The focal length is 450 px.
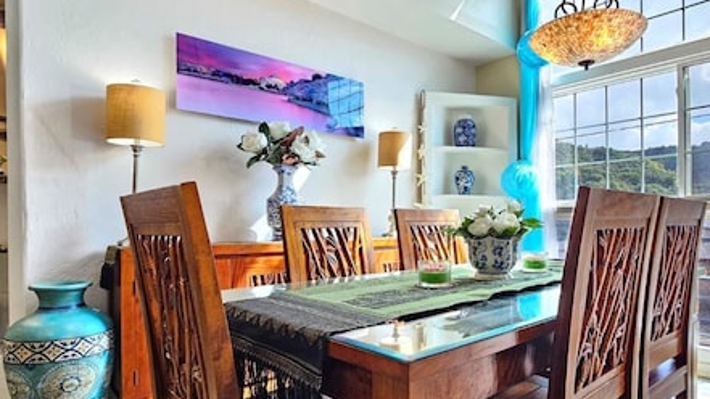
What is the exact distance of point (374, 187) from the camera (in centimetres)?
335

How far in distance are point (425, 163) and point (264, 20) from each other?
5.07ft

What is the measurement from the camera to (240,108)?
2780 millimetres

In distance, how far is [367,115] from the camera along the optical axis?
3349mm

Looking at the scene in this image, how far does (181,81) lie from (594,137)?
2.86 meters

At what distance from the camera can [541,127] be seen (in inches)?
131

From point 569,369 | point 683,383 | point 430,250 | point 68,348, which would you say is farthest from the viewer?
point 430,250

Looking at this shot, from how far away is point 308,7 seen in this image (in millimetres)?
3111

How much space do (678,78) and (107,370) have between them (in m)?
3.62

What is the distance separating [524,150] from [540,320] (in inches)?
106

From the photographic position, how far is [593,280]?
0.95m

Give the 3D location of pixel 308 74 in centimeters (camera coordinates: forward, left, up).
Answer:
(305, 29, 81)

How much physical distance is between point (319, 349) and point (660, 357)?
116 centimetres

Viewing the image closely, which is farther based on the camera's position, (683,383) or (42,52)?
(42,52)

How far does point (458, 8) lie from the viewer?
10.5 ft

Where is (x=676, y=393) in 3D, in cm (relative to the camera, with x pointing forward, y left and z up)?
(137, -109, -65)

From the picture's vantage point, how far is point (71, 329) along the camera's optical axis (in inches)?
72.4

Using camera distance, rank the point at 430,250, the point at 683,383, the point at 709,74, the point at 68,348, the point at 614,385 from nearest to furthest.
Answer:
the point at 614,385 → the point at 683,383 → the point at 68,348 → the point at 430,250 → the point at 709,74

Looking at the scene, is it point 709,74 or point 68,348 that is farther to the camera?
point 709,74

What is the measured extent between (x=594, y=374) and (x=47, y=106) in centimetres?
246

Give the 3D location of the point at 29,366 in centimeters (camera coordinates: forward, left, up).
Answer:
(177, 121, -63)

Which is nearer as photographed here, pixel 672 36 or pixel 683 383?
pixel 683 383

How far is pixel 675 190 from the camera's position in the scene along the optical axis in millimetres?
2786
